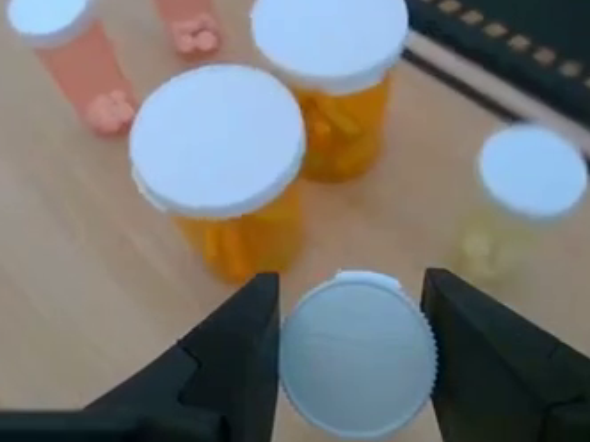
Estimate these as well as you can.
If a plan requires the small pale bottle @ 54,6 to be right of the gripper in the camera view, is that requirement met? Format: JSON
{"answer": "no"}

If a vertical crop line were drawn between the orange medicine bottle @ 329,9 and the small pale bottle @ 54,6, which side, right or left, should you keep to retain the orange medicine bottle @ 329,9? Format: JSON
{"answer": "right"}

